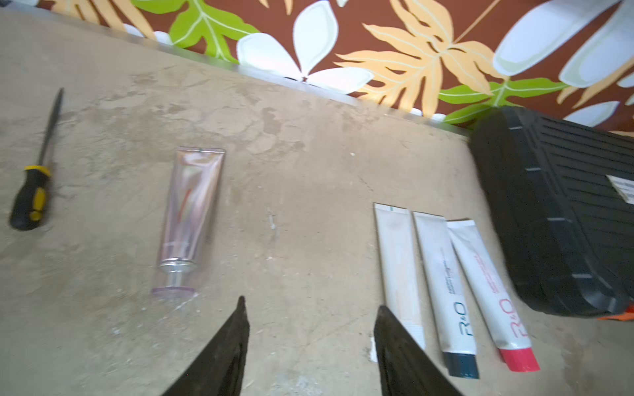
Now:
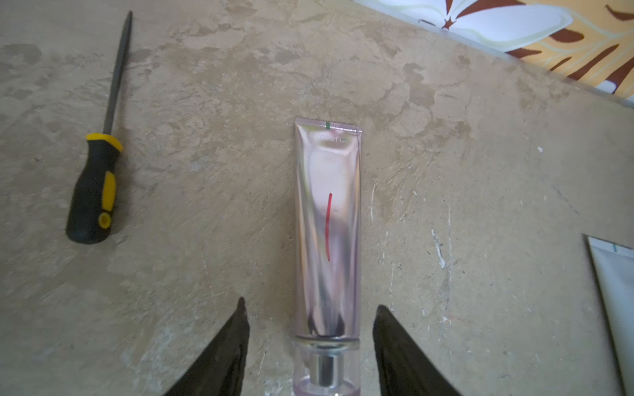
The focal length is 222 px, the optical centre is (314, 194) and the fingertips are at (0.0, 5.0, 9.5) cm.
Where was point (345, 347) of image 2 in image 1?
[183, 264]
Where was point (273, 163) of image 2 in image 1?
[160, 176]
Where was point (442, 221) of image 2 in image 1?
[276, 202]
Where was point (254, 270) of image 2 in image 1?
[140, 240]
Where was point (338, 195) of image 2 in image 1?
[197, 190]
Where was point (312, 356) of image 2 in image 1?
[163, 272]
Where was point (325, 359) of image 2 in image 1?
[172, 273]
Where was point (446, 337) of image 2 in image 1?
[269, 268]
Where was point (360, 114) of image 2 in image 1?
[226, 141]
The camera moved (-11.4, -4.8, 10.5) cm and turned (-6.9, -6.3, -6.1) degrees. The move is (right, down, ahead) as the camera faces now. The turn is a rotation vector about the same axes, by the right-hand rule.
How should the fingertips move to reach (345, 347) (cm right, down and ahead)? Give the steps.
Match in image 1: (183, 264)
Lens distortion: small
Corrected for the turn = (183, 264) rotated by (6.9, 6.3, 6.1) degrees = (212, 221)
Parallax in x = 212 - 345 = -133 px
Pixels from centre = 212 - 314 = -102 px
Depth = (focal length * move right - pixels from centre * move ahead) / parallax = (222 * (-11.4) - (-102) * 10.5) / (-133) = (-2530.8 - (-1071)) / (-133) = -1459.8 / (-133) = 11.0 cm
Right of the camera ~ 1.5 cm
Down from the camera ~ 7.1 cm
From the fingertips = (right, down, depth) - fingertips = (1.5, 7.1, 11.0) - (0.0, 5.0, 9.5) = (1.5, 2.1, 1.5) cm
Would closing now pinch that exact spot? no
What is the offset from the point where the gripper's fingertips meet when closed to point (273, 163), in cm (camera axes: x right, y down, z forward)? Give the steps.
Match in image 1: (160, 176)
Lens distortion: small
Corrected for the turn = (160, 176) rotated by (6.9, 6.3, 6.1) degrees = (195, 136)
Parallax in x = 195 - 273 = -78 px
Pixels from centre = 195 - 314 = -119 px
Depth = (focal length * move right - pixels from centre * move ahead) / parallax = (222 * (-11.4) - (-119) * 10.5) / (-78) = (-2530.8 - (-1249.5)) / (-78) = -1281.3 / (-78) = 16.4 cm
Right of the camera = (x - centre x) * depth / focal length = (273 - 314) * 16.4 / 222 = -3.0 cm
Down from the camera = (y - centre y) * depth / focal length = (163 - 194) * 16.4 / 222 = -2.3 cm
From the fingertips = (right, down, depth) - fingertips = (-3.0, -2.3, 16.4) - (0.0, 5.0, 9.5) = (-3.0, -7.3, 6.9) cm
Would closing now pinch that exact spot? no
